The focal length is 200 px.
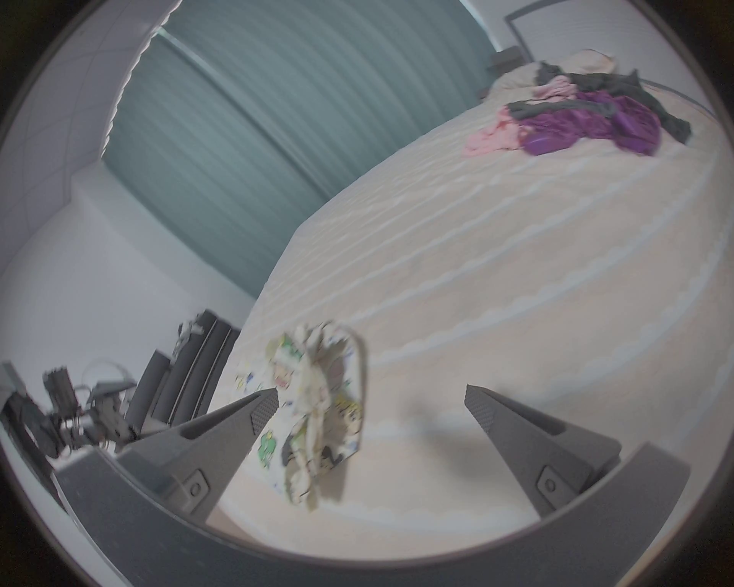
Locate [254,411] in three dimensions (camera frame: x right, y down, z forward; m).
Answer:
(-0.048, 0.050, 0.069)

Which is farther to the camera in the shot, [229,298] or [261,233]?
[229,298]

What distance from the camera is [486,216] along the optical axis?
0.792 feet

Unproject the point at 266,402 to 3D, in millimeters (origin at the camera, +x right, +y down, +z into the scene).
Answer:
(-48, 51, 81)

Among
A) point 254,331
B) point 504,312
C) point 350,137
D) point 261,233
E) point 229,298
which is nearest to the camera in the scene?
point 504,312

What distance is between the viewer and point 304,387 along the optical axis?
19.2 cm

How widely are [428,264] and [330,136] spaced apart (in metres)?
1.456

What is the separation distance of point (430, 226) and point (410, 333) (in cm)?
19.5

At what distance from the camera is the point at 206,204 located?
1.455m

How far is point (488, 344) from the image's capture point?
0.496 ft

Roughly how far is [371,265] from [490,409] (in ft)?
1.014

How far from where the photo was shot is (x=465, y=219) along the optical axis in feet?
0.878

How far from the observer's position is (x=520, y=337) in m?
0.135

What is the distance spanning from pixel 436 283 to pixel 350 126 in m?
1.479

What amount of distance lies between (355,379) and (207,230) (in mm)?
2280

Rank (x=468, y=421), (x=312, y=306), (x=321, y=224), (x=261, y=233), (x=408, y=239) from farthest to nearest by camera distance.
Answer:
(x=261, y=233) > (x=321, y=224) > (x=312, y=306) > (x=408, y=239) > (x=468, y=421)

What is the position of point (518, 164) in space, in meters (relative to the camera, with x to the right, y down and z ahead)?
(0.268, -0.229, 0.258)

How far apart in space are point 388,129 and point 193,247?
2261 mm

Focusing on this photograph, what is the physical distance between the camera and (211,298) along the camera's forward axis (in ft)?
5.980

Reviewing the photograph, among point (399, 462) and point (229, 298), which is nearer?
point (399, 462)

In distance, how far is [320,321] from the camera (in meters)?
0.348

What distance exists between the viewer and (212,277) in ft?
6.251

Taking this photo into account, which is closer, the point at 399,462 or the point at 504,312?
the point at 399,462
